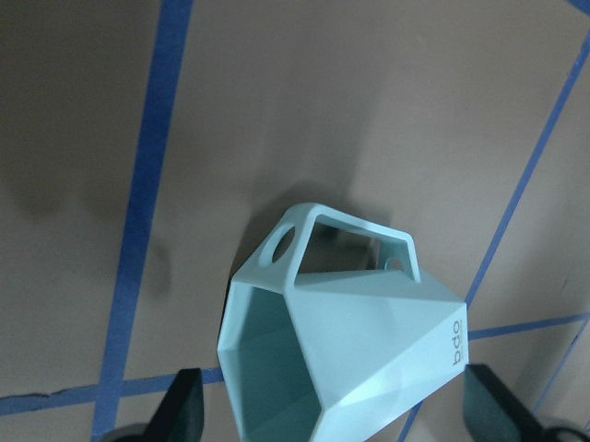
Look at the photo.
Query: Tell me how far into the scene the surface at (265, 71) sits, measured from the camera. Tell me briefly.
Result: Close to 6.5 inches.
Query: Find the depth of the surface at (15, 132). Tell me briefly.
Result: The surface at (15, 132) sits about 5.3 inches away.
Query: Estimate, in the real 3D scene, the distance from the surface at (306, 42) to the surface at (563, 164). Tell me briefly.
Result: It's about 9.1 inches.
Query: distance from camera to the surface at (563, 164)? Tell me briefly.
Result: Somewhere near 12.0 inches.
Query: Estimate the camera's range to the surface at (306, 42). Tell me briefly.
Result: 6.7 inches.
